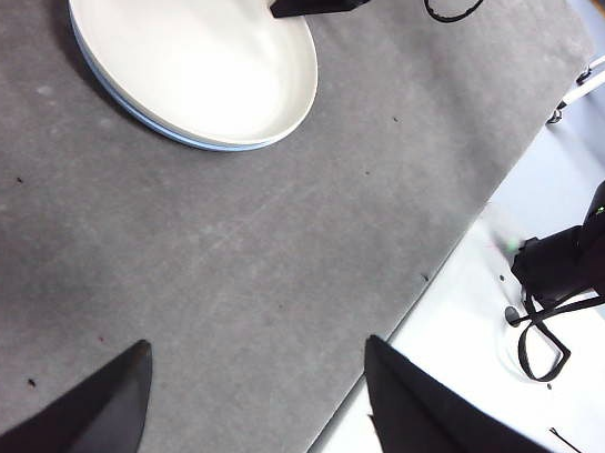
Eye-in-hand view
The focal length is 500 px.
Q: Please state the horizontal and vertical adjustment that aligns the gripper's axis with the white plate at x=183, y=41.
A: 62 millimetres to the left, then 72 millimetres up
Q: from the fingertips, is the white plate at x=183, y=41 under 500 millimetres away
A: Yes
